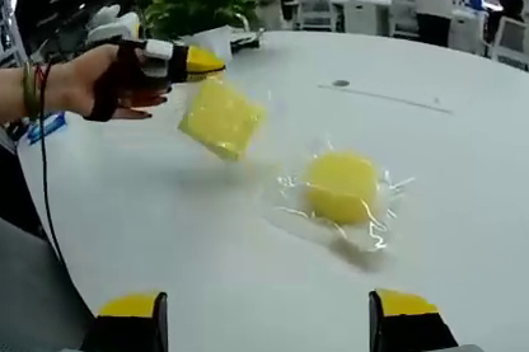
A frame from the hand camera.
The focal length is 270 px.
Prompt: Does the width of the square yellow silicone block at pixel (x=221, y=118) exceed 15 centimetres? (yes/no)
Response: No

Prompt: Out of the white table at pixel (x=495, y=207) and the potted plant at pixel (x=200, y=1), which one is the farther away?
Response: It would be the potted plant.

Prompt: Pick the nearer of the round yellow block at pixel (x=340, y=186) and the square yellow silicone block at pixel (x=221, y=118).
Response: Looks like the round yellow block.

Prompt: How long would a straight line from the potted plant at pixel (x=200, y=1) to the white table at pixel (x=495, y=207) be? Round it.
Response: Looks like 82 centimetres.

